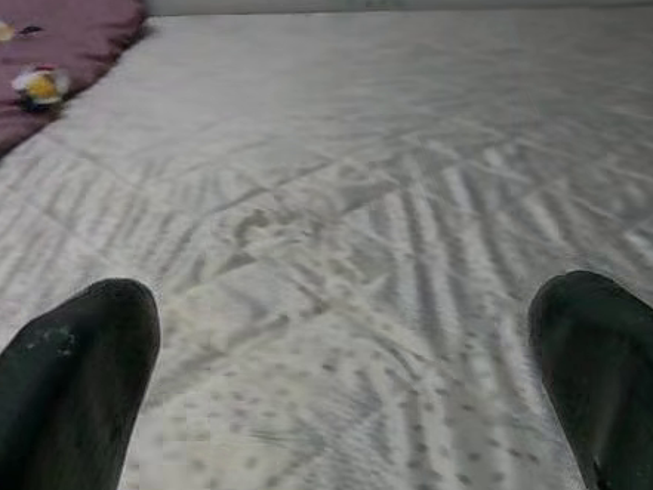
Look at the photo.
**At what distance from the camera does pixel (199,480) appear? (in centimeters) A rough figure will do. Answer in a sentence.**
Pixel (199,480) is at a depth of 34 cm.

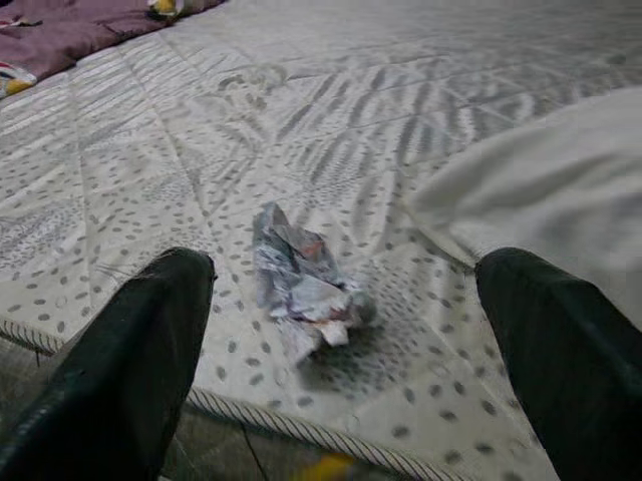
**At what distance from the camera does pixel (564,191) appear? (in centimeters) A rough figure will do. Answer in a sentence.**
Pixel (564,191) is at a depth of 24 cm.

